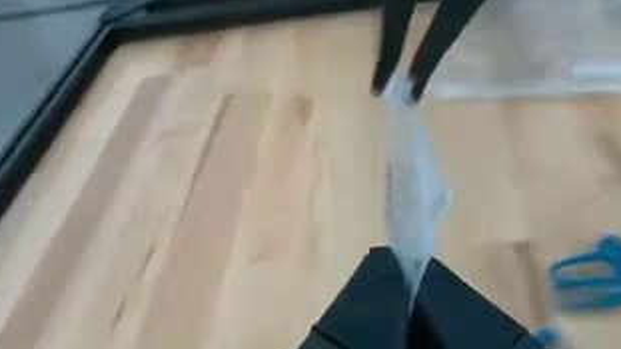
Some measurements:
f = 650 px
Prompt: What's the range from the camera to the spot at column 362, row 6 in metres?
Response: 0.621 metres.

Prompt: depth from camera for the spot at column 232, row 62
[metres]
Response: 0.592 metres.

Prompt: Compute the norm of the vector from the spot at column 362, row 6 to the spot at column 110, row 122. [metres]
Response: 0.257 metres.

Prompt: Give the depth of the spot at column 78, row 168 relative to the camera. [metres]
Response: 0.508 metres.

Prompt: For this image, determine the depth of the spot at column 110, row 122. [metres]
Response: 0.554 metres.

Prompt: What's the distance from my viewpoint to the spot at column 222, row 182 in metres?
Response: 0.455 metres.

